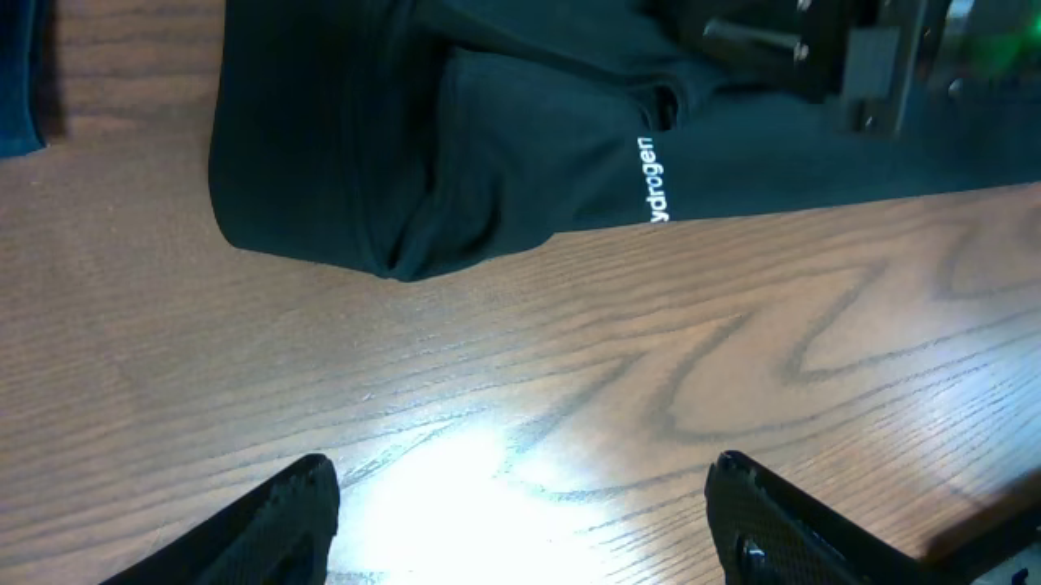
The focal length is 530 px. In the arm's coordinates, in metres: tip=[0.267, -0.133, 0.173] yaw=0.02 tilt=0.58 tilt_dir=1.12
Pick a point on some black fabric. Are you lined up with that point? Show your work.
Black fabric: at (26, 49)
Spot straight below the gripper: (422, 376)
Offset right in the image ≈ -0.163 m
Offset up in the image ≈ 0.137 m
Image right, in the arm's axes = (cos(yaw), sin(yaw)) = (cos(0.02), sin(0.02)) = (1.000, 0.020)
Image up, in the arm's axes = (-sin(yaw), cos(yaw)) = (-0.020, 1.000)
Move = offset right × image right + offset up × image up = -0.163 × (1.000, 0.020) + 0.137 × (-0.020, 1.000) = (-0.166, 0.134) m
Goal = tip + move = (0.267, -0.133) + (-0.166, 0.134) = (0.101, 0.001) m
Length of the move = √((-0.166)² + 0.134²) = 0.213 m
Lined up (within 0.02 m)? 0.213 ≥ 0.02, so no
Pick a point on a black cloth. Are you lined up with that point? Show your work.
Black cloth: at (446, 129)
Spot straight below the gripper: (422, 376)
Offset right in the image ≈ 0.007 m
Offset up in the image ≈ 0.123 m
Image right, in the arm's axes = (cos(yaw), sin(yaw)) = (cos(0.02), sin(0.02)) = (1.000, 0.020)
Image up, in the arm's axes = (-sin(yaw), cos(yaw)) = (-0.020, 1.000)
Move = offset right × image right + offset up × image up = 0.007 × (1.000, 0.020) + 0.123 × (-0.020, 1.000) = (0.005, 0.123) m
Goal = tip + move = (0.267, -0.133) + (0.005, 0.123) = (0.272, -0.010) m
Length of the move = √(0.005² + 0.123²) = 0.123 m
Lined up (within 0.02 m)? 0.123 ≥ 0.02, so no
